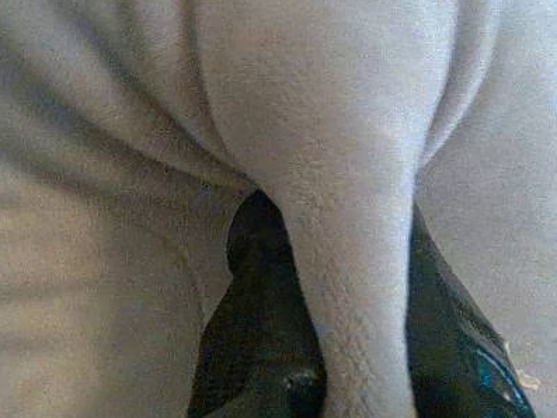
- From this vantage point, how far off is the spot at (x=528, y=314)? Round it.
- About 4 in
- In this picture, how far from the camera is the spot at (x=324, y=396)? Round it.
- About 2 in
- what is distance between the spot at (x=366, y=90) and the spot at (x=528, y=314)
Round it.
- About 3 in
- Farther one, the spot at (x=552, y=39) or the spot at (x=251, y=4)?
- The spot at (x=552, y=39)
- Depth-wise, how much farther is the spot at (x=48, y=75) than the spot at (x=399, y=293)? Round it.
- About 1 in
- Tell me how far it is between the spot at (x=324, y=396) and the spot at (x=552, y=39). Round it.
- About 4 in
